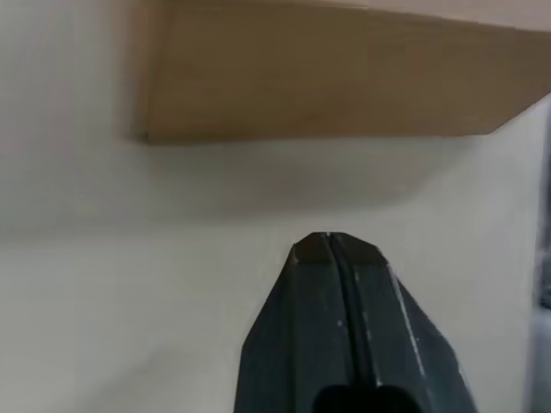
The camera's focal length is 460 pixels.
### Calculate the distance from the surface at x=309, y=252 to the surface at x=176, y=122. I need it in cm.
6.0 centimeters

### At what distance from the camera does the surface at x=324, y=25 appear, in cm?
9.7 centimeters

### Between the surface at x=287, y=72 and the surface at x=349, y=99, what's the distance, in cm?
2.5 centimeters

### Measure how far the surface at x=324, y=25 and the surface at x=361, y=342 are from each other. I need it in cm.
6.7 centimeters

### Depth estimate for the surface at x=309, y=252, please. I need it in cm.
8.1 centimeters

